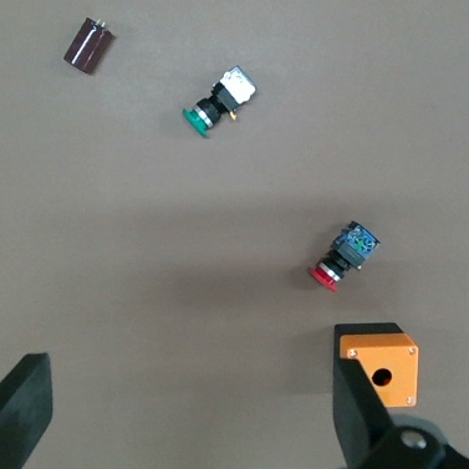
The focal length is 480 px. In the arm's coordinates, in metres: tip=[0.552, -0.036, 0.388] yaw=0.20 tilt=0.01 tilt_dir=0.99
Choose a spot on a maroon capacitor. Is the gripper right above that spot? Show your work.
Maroon capacitor: pixel (85, 52)
Where the gripper would land: (214, 206)
Error right in the picture ≈ -0.132 m
Error up in the picture ≈ 0.170 m
Picture right, in the arm's axes = (cos(yaw), sin(yaw)) = (cos(0.20), sin(0.20)) = (0.980, 0.199)
Picture up, in the arm's axes = (-sin(yaw), cos(yaw)) = (-0.199, 0.980)
Move = error right × picture right + error up × picture up = -0.132 × (0.980, 0.199) + 0.170 × (-0.199, 0.980) = (-0.163, 0.140) m
Goal = tip + move = (0.552, -0.036) + (-0.163, 0.140) = (0.389, 0.104) m
Distance to move = √((-0.163)² + 0.140²) = 0.215 m
Lined up (within 0.02 m)? 0.215 ≥ 0.02, so no
